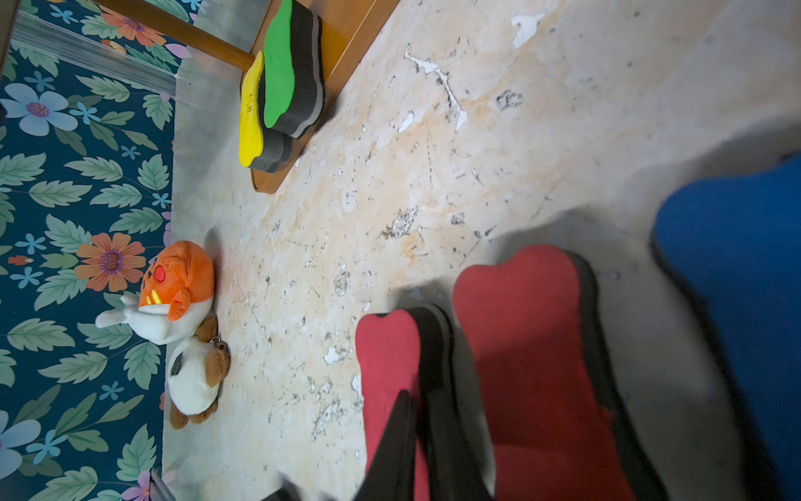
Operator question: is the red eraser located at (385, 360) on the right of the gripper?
No.
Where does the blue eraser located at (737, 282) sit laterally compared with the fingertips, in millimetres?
58 mm right.
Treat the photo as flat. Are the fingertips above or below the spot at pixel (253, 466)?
Above.
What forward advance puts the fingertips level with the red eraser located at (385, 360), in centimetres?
1.1 cm.
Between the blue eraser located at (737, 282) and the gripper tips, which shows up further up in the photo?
The blue eraser located at (737, 282).
